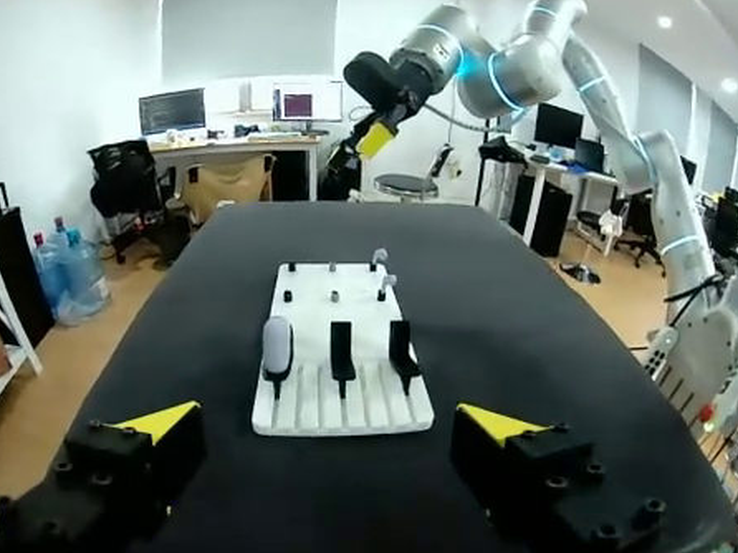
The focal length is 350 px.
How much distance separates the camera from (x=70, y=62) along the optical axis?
139.4cm

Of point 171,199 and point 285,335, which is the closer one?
point 285,335

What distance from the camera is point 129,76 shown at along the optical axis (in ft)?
7.144

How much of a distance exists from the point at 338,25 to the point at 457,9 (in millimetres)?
2513

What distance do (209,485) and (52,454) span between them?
4.100 feet

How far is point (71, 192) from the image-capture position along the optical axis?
1750 mm

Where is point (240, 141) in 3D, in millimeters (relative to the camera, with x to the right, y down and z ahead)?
(-878, -956, 2197)

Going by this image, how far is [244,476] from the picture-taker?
8.87 inches

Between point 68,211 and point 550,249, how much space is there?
3662mm

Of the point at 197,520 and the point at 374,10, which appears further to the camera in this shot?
the point at 374,10

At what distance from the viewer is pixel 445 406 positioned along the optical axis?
30.7 cm

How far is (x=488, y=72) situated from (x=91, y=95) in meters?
2.821

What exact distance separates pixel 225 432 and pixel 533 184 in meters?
2.892

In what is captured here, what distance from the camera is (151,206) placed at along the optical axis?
74.12 inches

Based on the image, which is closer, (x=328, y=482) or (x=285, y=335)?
(x=328, y=482)

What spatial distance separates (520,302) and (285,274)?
350 millimetres

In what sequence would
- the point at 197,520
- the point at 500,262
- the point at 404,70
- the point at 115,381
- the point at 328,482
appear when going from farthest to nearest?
the point at 500,262, the point at 404,70, the point at 115,381, the point at 328,482, the point at 197,520

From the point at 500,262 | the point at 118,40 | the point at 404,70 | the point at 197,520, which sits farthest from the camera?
the point at 118,40

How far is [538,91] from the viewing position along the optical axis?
1.349ft

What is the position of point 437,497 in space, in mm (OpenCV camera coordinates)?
(57, 165, 221)

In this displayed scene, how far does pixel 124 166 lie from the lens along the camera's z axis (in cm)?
162.4

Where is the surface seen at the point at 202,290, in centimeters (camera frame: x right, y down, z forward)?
(-23.5, 2.0, 45.5)

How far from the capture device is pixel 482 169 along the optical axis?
2593 mm
